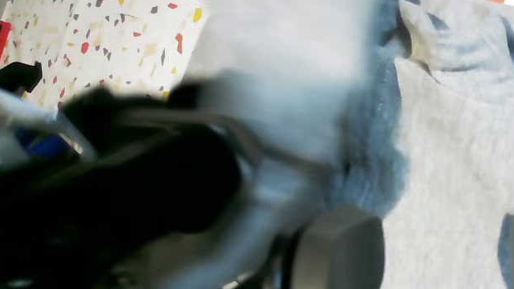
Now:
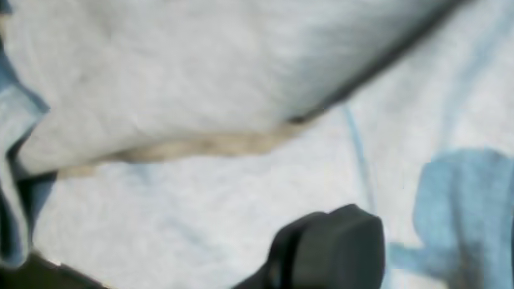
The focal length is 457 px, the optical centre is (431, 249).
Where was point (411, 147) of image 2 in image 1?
out of view
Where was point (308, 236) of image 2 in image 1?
on the gripper
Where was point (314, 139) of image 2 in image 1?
out of view
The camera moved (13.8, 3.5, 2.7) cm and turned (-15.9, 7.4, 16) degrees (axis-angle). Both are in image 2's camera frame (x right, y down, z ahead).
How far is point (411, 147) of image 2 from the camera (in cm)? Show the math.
Match in image 1: out of view, so can't triangulate
Depth by eye ≈ 16.9 cm
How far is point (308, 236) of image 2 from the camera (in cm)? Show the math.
Match in image 1: it moves with the camera, so can't triangulate
Depth by eye ≈ 8.6 cm
